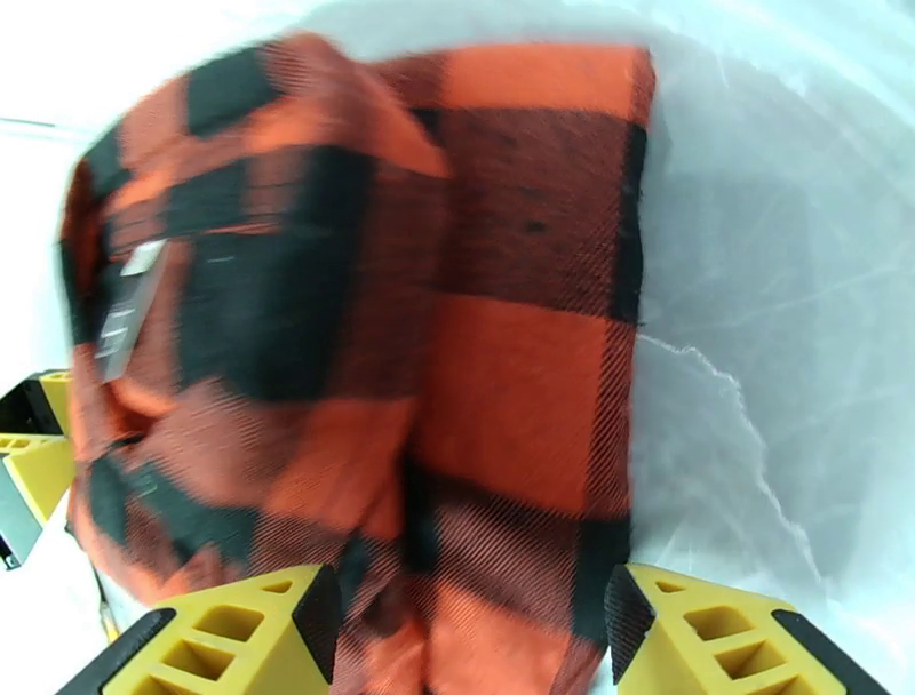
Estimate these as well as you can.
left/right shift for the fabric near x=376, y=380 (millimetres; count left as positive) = +22
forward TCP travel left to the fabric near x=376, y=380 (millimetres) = 31
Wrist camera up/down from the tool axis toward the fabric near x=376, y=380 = up
